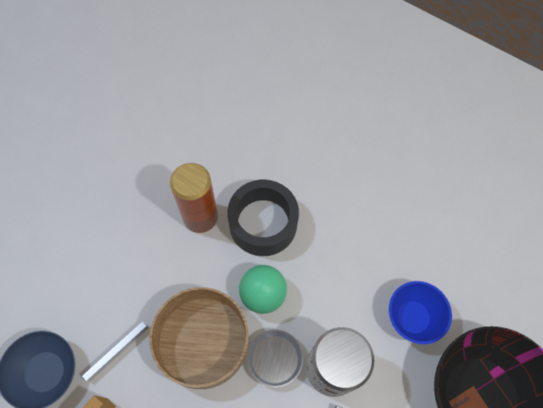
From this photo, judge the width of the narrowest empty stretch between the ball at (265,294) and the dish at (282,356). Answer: 0.9 inches
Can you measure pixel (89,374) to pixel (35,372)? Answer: 3.1 inches
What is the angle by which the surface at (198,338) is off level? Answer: 0 degrees
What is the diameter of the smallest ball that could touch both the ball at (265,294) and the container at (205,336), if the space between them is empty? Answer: 0.3 inches
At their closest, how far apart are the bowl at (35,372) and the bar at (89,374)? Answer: 0.5 inches
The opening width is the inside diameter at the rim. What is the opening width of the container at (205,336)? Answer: 4.8 inches
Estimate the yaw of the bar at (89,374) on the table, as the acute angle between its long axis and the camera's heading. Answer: 43 degrees
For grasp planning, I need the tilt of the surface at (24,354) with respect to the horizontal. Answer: 44 degrees
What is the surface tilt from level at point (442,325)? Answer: 67 degrees
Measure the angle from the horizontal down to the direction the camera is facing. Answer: 67 degrees
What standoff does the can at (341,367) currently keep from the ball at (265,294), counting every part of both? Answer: 2.7 inches
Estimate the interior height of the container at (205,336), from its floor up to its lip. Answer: 2.0 inches
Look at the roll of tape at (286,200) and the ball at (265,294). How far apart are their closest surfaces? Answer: 0.9 inches
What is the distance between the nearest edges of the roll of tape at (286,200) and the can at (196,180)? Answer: 0.7 inches
